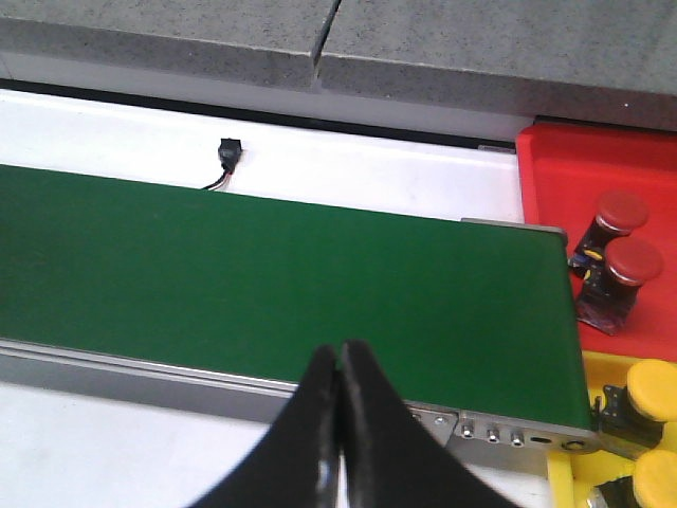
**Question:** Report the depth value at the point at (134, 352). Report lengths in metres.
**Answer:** 0.324 m

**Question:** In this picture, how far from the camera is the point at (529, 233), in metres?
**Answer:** 0.388 m

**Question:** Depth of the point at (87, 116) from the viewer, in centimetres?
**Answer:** 58.4 cm

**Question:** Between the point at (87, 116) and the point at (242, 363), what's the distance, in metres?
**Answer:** 0.404 m

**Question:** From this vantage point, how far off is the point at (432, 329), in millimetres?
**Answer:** 337 mm

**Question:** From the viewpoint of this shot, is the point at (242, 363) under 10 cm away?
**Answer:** no

